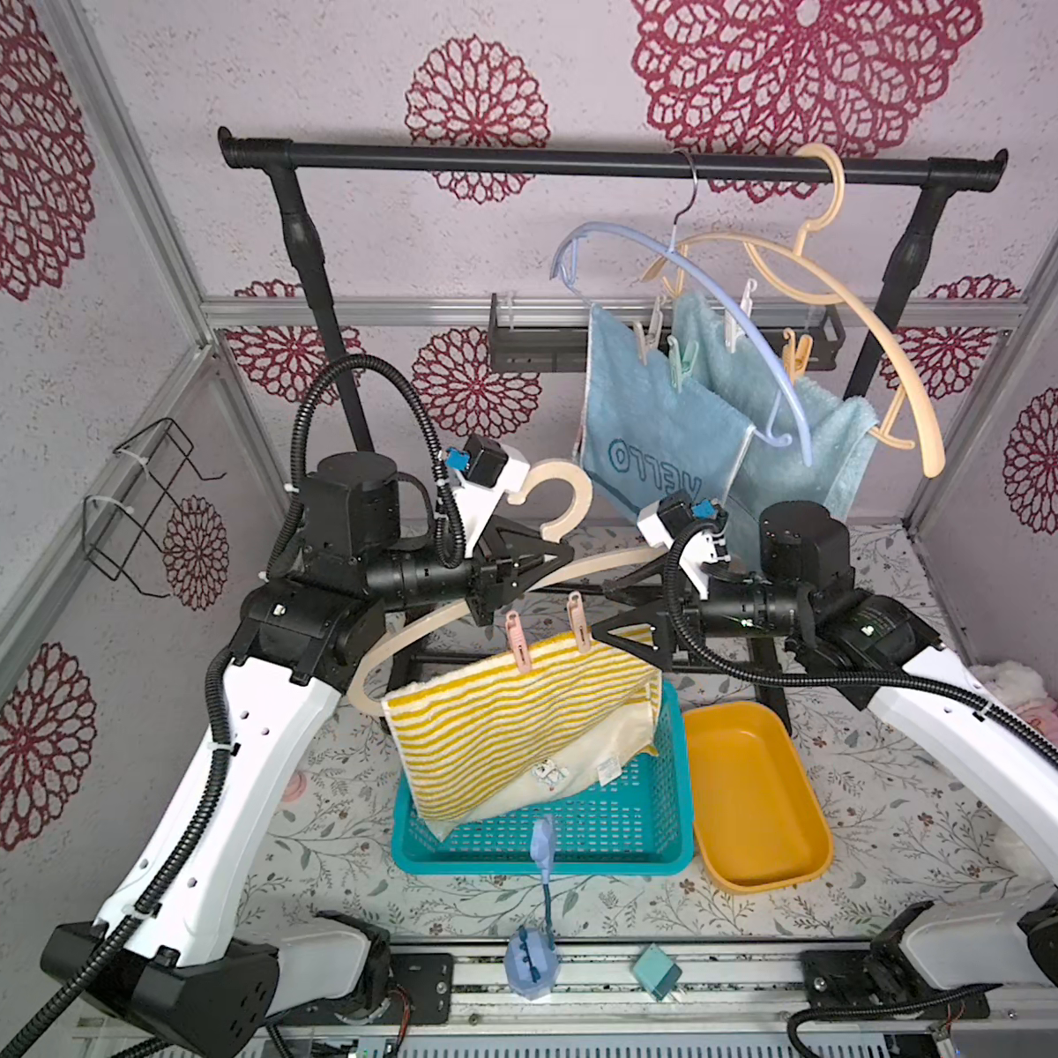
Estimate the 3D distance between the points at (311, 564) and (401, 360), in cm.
64.0
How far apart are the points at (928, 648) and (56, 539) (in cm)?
85.9
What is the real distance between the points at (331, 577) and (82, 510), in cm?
44.6
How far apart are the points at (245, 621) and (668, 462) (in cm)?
49.7
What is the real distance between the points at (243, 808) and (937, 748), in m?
0.482
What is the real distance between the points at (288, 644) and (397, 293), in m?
0.680
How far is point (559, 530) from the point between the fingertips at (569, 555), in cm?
2.8
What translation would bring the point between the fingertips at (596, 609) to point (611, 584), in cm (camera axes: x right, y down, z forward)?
1.5, -2.5, 2.0
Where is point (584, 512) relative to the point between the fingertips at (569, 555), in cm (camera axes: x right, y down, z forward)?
1.3, -3.6, -2.3
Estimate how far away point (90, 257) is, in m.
0.754
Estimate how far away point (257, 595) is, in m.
0.460
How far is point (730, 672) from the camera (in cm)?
47.1
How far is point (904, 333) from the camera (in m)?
0.996
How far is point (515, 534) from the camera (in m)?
0.573
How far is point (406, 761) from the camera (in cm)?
68.1
